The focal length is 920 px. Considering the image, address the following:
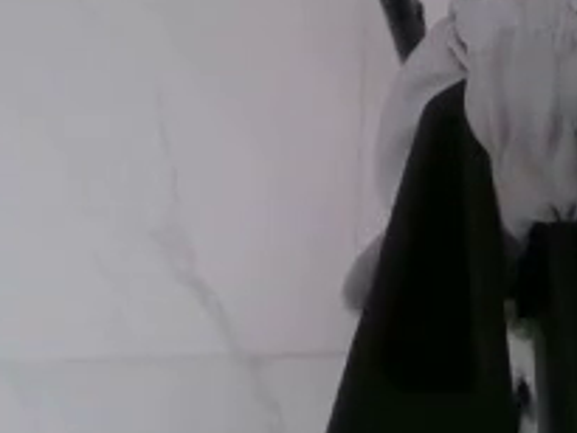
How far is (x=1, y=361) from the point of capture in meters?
1.30

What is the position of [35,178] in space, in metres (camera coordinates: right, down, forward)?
(-0.365, -0.059, 1.410)

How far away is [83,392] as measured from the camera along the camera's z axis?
1.26 meters

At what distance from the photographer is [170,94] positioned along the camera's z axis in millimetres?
1412

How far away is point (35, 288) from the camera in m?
1.34

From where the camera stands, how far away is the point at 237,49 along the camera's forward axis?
141.3 cm

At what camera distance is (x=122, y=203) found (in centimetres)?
136.0

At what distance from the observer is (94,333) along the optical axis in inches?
50.89

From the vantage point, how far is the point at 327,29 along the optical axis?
138.8cm

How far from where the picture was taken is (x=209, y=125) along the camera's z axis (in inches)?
54.25

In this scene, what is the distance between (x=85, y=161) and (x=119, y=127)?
2.73 inches

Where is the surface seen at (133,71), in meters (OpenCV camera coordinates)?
(-0.232, -0.226, 1.441)

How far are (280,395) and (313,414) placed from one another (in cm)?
5.9

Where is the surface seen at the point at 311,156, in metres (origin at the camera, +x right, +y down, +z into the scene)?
(0.037, -0.088, 1.319)
